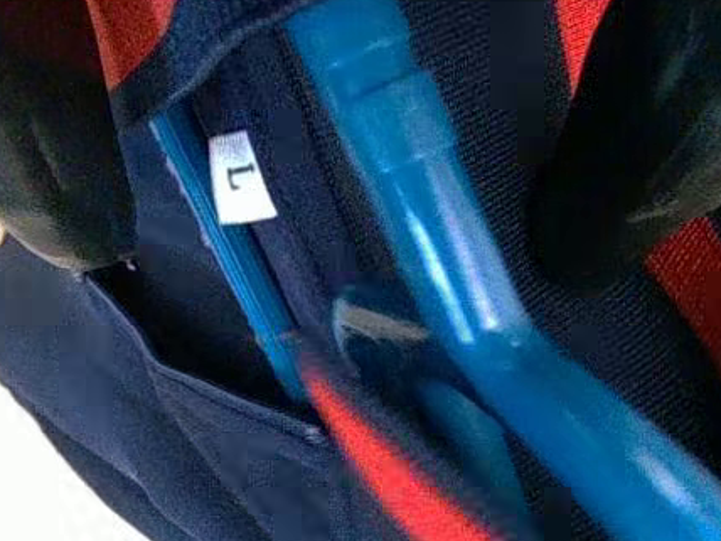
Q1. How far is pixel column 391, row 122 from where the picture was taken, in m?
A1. Roughly 0.069m.

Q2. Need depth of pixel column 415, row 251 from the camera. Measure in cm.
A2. Roughly 7.4cm.

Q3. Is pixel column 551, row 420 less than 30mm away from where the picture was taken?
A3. No.

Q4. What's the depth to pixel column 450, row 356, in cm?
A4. Roughly 7.8cm.

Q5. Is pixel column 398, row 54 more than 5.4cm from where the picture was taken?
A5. Yes.

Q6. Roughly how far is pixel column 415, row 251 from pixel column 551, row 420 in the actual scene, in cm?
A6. Roughly 2.3cm.

